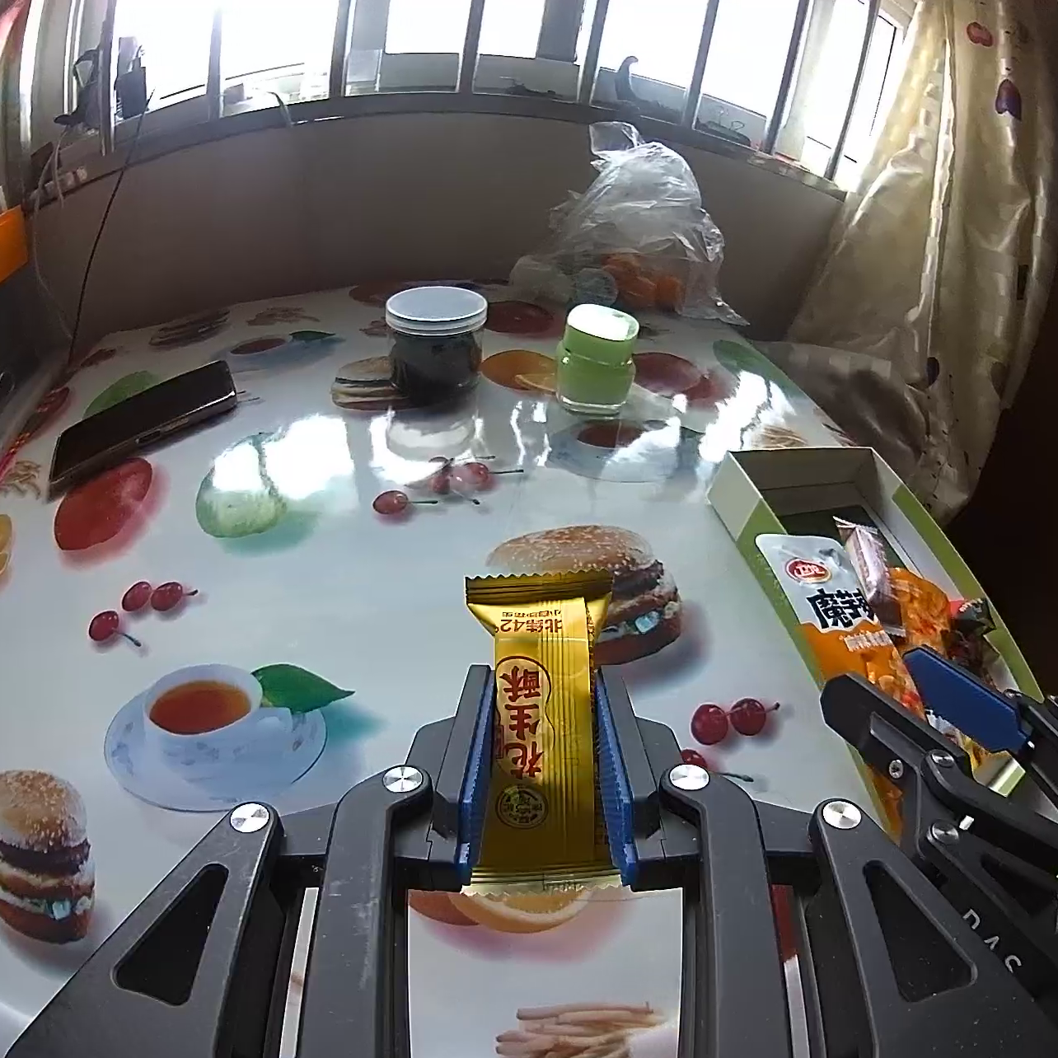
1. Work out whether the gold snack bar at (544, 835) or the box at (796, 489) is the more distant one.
the box
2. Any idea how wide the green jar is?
5.1 centimeters
